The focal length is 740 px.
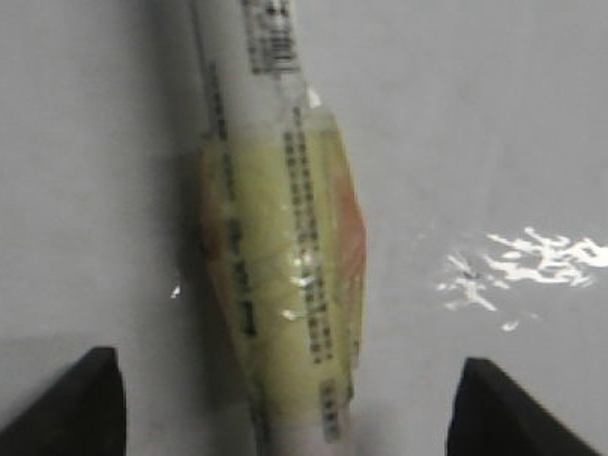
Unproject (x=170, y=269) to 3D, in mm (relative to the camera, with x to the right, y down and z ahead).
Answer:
(-22, 7, 122)

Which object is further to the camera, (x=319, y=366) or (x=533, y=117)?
(x=533, y=117)

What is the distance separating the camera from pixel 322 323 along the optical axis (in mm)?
107

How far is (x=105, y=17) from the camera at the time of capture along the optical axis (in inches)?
4.52

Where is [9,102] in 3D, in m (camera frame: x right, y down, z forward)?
(-0.044, -0.019, 0.111)

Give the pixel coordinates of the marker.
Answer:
[276, 258]

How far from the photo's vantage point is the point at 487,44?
0.142 meters

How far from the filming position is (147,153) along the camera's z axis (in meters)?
0.119

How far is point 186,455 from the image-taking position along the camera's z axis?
125 mm

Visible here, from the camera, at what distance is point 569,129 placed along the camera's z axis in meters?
0.151

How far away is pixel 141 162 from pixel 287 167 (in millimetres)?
29

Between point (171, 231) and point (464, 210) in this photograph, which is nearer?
point (171, 231)

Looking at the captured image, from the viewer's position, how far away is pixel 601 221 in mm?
156

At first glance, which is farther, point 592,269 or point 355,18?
point 592,269

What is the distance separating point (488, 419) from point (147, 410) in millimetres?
55

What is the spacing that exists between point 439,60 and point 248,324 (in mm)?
65

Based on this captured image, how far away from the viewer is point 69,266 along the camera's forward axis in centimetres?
11.6

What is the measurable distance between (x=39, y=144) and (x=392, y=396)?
0.077 m
